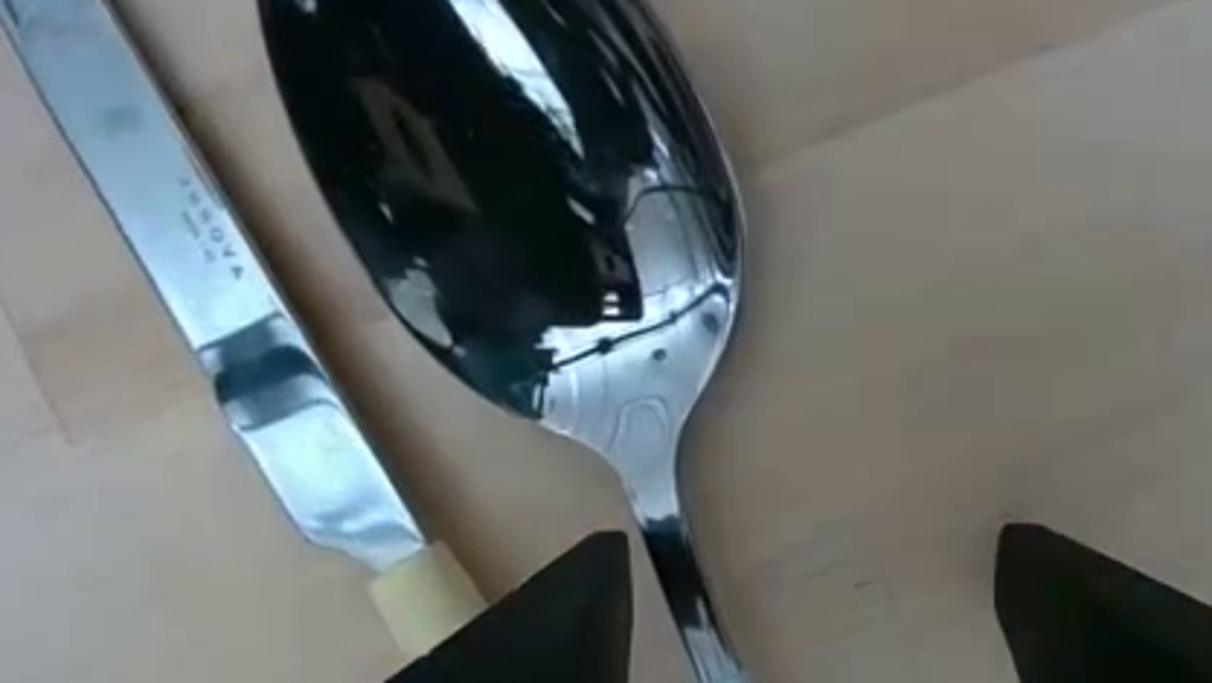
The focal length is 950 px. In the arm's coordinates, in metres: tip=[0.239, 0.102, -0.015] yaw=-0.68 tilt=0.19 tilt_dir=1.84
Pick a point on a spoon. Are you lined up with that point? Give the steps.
Spoon: pixel (515, 126)
Going straight down, the gripper lands at: (809, 557)
Gap right in the picture: about -0.028 m
Gap up in the picture: about 0.048 m
Picture right, in the arm's axes = (cos(yaw), sin(yaw)) = (cos(-0.68), sin(-0.68)) = (0.778, -0.629)
Picture up, in the arm's axes = (-sin(yaw), cos(yaw)) = (0.629, 0.778)
Move = gap right * picture right + gap up * picture up = -0.028 * (0.778, -0.629) + 0.048 * (0.629, 0.778) = (0.008, 0.055) m
Goal = tip + move = (0.239, 0.102) + (0.008, 0.055) = (0.247, 0.157) m
Length of the move = sqrt(0.008^2 + 0.055^2) = 0.056 m
Lined up (within 0.02 m)? 0.056 >= 0.02, so no
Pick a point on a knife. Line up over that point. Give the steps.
Knife: pixel (167, 184)
Going straight down, the gripper lands at: (809, 557)
Gap right in the picture: about -0.072 m
Gap up in the picture: about 0.042 m
Picture right, in the arm's axes = (cos(yaw), sin(yaw)) = (cos(-0.68), sin(-0.68)) = (0.778, -0.629)
Picture up, in the arm's axes = (-sin(yaw), cos(yaw)) = (0.629, 0.778)
Move = gap right * picture right + gap up * picture up = -0.072 * (0.778, -0.629) + 0.042 * (0.629, 0.778) = (-0.030, 0.078) m
Goal = tip + move = (0.239, 0.102) + (-0.030, 0.078) = (0.209, 0.180) m
Length of the move = sqrt((-0.030)^2 + 0.078^2) = 0.084 m
Lined up already (within 0.02 m)? 0.084 >= 0.02, so no
